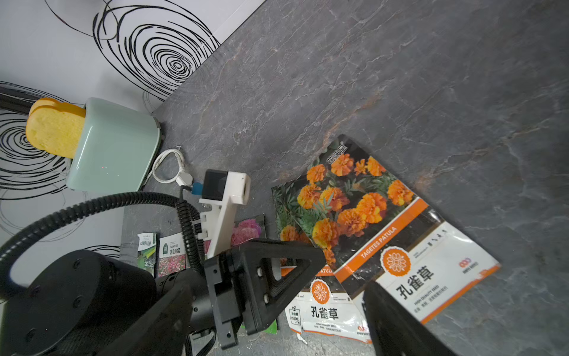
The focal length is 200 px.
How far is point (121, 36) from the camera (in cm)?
47.4
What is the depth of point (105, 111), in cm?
47.1
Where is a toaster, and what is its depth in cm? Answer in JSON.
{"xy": [113, 147], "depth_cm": 49.4}
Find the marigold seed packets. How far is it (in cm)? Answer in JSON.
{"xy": [385, 222], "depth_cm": 20.2}
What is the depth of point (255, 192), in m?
0.32
